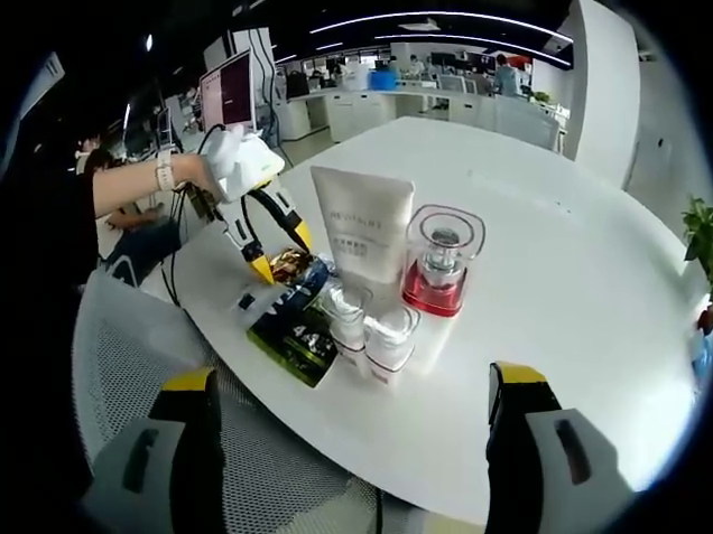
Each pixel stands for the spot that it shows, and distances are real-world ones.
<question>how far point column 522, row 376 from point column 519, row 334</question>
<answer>~18.9 cm</answer>
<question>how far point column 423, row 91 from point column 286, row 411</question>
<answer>~284.6 cm</answer>
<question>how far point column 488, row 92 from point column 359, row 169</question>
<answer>~374.7 cm</answer>
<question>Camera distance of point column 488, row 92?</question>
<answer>~247.2 cm</answer>
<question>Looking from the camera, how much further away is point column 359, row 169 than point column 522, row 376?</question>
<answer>~46.4 cm</answer>
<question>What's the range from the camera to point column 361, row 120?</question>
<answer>~235.9 cm</answer>
